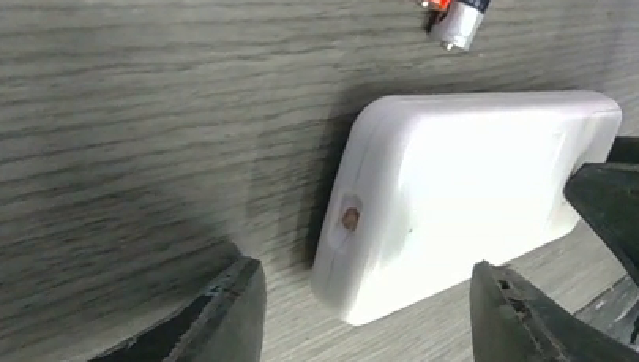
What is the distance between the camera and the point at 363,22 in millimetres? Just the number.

143

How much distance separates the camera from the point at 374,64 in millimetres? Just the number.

152

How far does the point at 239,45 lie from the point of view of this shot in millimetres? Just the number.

124

